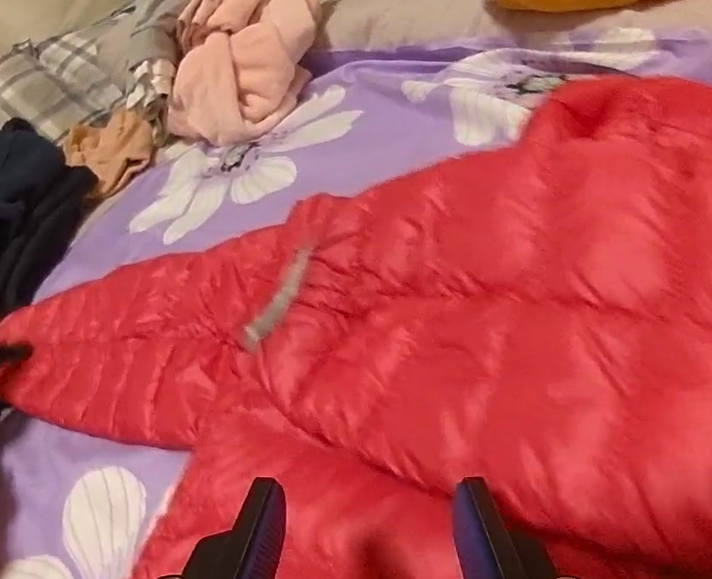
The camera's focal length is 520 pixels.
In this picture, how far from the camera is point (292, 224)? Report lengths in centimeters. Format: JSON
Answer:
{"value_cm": 28.4}
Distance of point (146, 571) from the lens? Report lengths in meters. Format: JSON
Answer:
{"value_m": 0.173}
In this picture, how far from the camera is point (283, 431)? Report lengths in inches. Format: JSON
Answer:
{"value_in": 7.7}
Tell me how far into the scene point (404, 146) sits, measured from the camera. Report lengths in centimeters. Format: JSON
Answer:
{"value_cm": 38.4}
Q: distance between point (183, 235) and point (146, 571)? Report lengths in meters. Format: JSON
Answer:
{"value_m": 0.318}
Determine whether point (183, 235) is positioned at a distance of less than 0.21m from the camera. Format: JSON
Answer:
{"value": false}
